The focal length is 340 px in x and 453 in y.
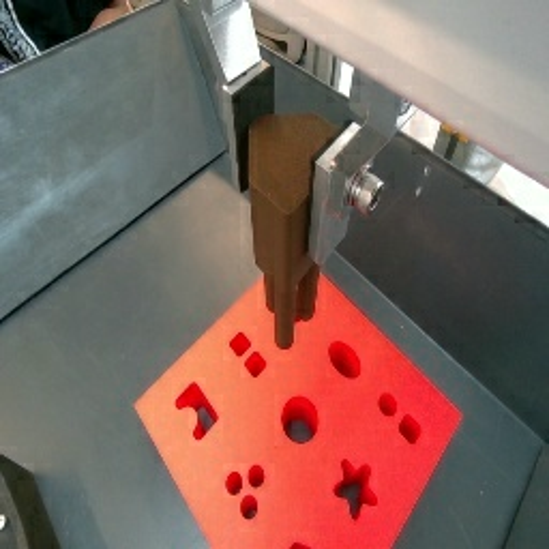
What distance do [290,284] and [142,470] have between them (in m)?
0.29

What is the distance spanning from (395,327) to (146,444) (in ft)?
1.03

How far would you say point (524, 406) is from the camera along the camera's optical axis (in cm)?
35.9

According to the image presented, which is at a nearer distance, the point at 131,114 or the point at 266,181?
the point at 266,181

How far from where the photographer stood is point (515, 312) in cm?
33.1

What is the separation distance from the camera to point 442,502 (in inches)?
12.96

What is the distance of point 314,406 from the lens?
1.077ft

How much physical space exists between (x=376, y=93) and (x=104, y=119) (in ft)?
1.61

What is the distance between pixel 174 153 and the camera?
1.773 feet

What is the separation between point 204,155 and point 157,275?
0.619ft

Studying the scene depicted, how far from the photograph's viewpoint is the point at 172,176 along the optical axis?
0.54 m

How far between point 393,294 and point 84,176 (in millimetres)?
447

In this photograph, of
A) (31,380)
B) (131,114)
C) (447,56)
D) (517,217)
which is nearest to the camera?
(447,56)

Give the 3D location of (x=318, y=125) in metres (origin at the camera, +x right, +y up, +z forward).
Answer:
(0.020, 0.045, 0.134)

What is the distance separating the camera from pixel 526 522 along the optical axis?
31.1 cm

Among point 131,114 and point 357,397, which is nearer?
point 357,397

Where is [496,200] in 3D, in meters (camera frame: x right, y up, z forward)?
(0.214, 0.052, 0.312)

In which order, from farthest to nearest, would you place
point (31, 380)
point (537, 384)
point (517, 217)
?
point (31, 380), point (537, 384), point (517, 217)

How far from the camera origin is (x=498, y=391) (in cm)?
37.5

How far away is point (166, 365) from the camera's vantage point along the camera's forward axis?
40.3cm

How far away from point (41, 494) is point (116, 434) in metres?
0.08

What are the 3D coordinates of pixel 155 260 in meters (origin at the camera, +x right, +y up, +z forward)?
(-0.162, 0.015, 0.480)

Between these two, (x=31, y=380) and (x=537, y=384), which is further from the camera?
(x=31, y=380)
